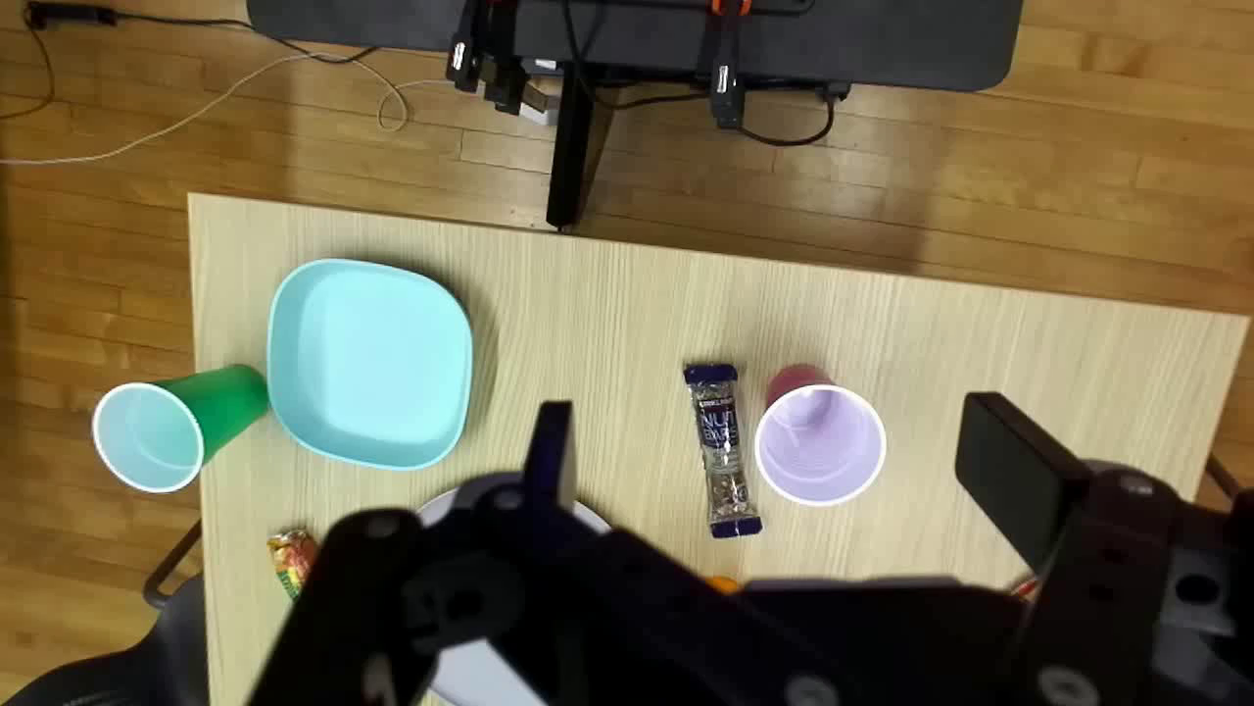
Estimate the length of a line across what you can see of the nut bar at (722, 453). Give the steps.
Physical span ≈ 16.3 cm
Edges: (709, 362), (736, 538)
Span in pixels = √((736 − 709)² + (538 − 362)²) = 178 px
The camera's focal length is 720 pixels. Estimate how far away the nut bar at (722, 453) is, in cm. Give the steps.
Distance from the camera = focal length × physical span / span in pixels = 720 × 16.3 / 178 = 65.9 cm
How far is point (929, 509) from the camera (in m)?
0.640
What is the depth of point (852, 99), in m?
1.317
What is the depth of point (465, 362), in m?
0.650
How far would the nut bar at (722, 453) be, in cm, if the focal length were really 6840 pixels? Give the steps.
Distance from the camera = focal length × physical span / span in pixels = 6840 × 16.3 / 178 = 626.4 cm
